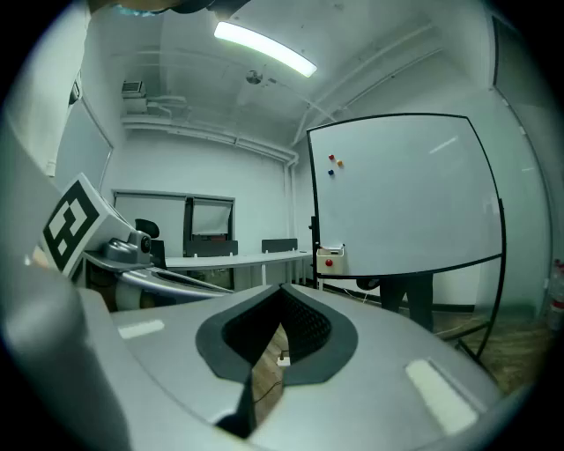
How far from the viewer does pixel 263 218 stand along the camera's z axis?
2.547 meters

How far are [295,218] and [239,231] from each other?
119.9cm

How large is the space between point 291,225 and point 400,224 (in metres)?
2.335

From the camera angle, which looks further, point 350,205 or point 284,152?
point 284,152

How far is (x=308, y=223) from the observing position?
103.94 inches

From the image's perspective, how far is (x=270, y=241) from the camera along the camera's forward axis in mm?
2454

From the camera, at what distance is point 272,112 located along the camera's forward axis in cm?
220.2

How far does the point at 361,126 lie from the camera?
0.612 metres

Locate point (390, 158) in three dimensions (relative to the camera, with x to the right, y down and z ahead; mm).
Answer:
(558, -327, 541)

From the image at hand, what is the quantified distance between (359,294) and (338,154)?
83.92 inches

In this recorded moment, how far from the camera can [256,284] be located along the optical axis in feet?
6.996

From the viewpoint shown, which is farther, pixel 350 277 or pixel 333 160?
pixel 333 160

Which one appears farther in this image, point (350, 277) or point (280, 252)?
point (280, 252)

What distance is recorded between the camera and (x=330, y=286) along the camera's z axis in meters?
2.310

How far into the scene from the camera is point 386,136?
0.550m

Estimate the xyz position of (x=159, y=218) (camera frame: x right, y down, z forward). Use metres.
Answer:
(-1.998, -0.049, 1.707)

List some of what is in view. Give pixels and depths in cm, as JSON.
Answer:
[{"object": "box", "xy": [332, 260], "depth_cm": 54.2}]

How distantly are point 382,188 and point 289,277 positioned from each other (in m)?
2.451
